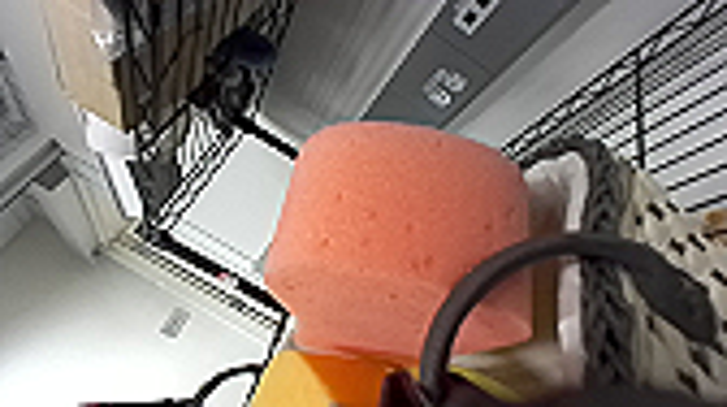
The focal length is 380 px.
Ranking the spot at pixel (209, 88) and the spot at pixel (170, 244) by distance from the camera, which comes out farther? -> The spot at pixel (170, 244).
Depth of the spot at pixel (84, 370) from the viewer? A rough figure will do. -> 95 inches.
Need depth of the spot at pixel (205, 101) from the camera. A rough figure will do. -> 23 inches.
What's the distance from my viewpoint to the spot at pixel (23, 153)? A rough figure will do. -> 55 inches.
Give me the range from the camera to the spot at pixel (521, 71). A rough figure will do. -> 23 inches.
Report the depth value at the spot at pixel (88, 88). A rough figure will do. -> 15 inches.
